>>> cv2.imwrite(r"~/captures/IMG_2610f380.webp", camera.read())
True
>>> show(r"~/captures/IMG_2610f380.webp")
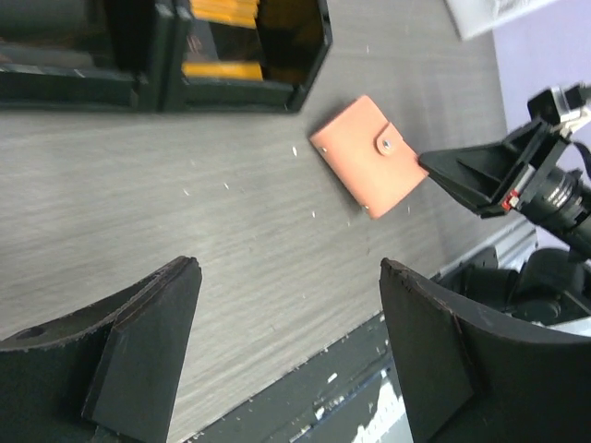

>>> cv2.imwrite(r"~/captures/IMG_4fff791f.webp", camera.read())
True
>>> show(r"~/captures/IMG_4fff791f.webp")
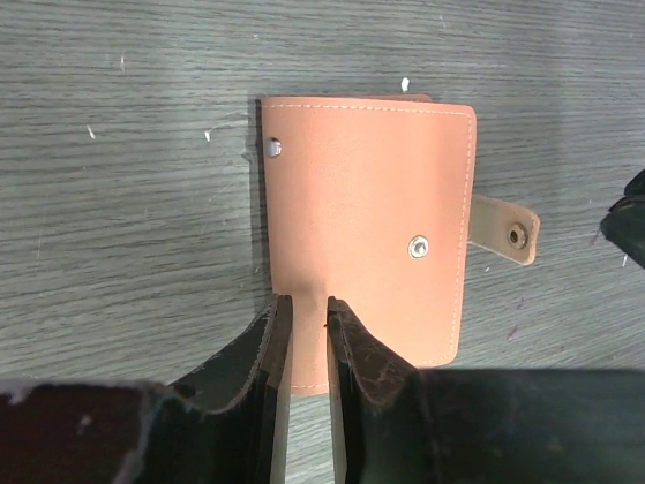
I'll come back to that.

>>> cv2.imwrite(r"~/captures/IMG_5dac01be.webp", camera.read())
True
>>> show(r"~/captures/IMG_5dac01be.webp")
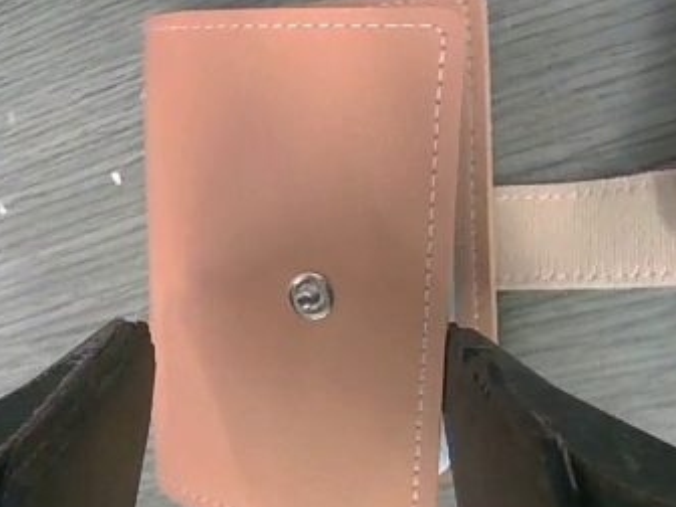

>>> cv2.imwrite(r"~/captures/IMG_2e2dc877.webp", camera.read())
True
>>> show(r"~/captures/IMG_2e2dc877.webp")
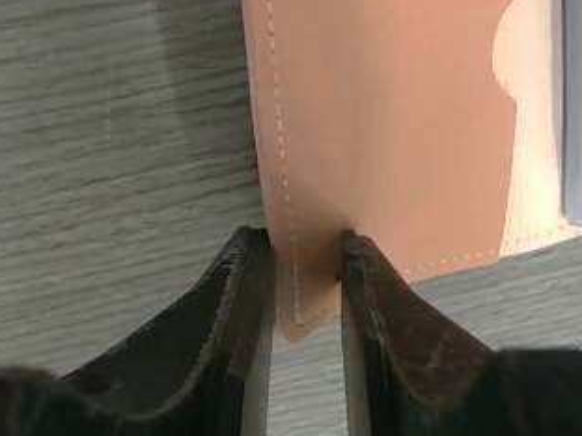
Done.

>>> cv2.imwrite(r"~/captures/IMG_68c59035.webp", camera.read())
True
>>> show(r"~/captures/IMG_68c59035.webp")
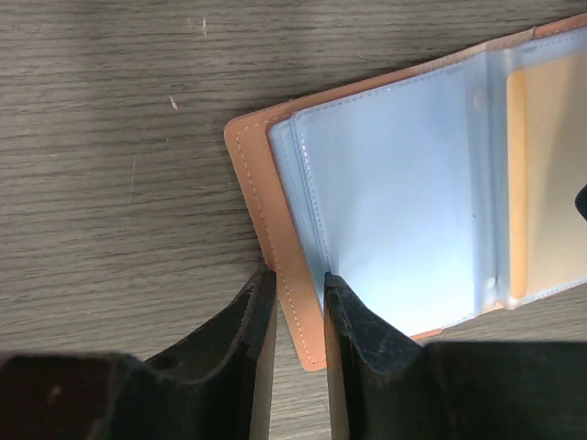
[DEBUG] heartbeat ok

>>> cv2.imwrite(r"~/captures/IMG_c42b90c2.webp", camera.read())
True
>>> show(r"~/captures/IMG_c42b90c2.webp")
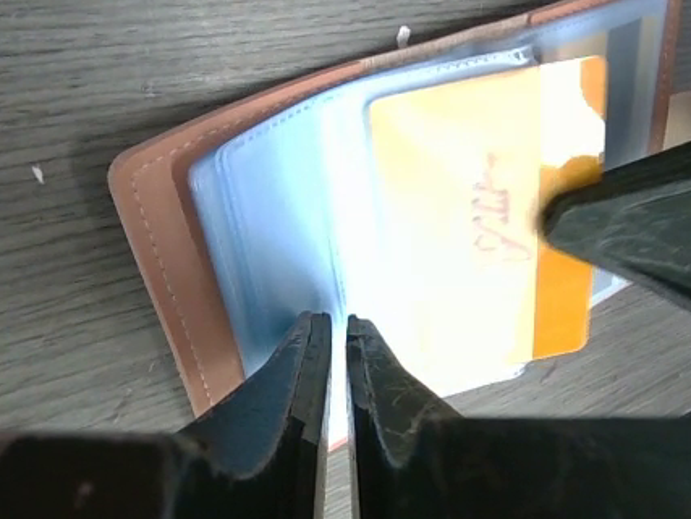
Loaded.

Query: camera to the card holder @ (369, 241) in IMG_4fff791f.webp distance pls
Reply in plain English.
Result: The z-distance from the camera to the card holder @ (369, 241) in IMG_4fff791f.webp is 0.161m.
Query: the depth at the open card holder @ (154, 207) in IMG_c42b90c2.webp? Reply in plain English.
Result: In camera coordinates, the open card holder @ (154, 207) in IMG_c42b90c2.webp has a depth of 0.122m.
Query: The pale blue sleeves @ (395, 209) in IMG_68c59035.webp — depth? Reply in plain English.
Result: The pale blue sleeves @ (395, 209) in IMG_68c59035.webp appears at a camera distance of 0.144m.
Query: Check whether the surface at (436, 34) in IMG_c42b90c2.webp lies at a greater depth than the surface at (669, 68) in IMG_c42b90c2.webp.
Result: No.
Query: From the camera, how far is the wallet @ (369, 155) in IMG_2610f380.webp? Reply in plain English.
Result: The wallet @ (369, 155) in IMG_2610f380.webp is at a depth of 0.354m.
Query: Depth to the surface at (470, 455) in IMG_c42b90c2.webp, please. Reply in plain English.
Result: Measured from the camera, the surface at (470, 455) in IMG_c42b90c2.webp is 0.033m away.
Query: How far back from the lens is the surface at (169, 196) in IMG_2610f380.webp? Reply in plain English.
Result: Along the camera's viewing axis, the surface at (169, 196) in IMG_2610f380.webp is 0.263m out.
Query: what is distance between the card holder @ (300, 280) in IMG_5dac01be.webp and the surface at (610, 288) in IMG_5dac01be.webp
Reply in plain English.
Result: distance from the card holder @ (300, 280) in IMG_5dac01be.webp to the surface at (610, 288) in IMG_5dac01be.webp is roughly 0.065m
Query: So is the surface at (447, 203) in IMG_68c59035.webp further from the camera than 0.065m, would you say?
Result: Yes.
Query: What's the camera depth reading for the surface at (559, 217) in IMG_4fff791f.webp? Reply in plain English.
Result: The surface at (559, 217) in IMG_4fff791f.webp appears at a camera distance of 0.234m.
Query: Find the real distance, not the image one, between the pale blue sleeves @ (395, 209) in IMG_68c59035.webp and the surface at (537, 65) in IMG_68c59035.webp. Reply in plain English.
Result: The vector from the pale blue sleeves @ (395, 209) in IMG_68c59035.webp to the surface at (537, 65) in IMG_68c59035.webp has a length of 0.063m.
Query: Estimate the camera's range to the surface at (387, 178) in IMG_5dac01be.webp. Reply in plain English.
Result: Relative to the camera, the surface at (387, 178) in IMG_5dac01be.webp sits at a depth of 0.140m.
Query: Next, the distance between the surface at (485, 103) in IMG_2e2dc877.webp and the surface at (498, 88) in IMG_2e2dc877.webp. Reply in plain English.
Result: The surface at (485, 103) in IMG_2e2dc877.webp and the surface at (498, 88) in IMG_2e2dc877.webp sit about 0.004m from each other.
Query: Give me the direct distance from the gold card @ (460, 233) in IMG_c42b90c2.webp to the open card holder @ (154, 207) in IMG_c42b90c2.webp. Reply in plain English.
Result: A straight line from the gold card @ (460, 233) in IMG_c42b90c2.webp to the open card holder @ (154, 207) in IMG_c42b90c2.webp would be 0.072m long.
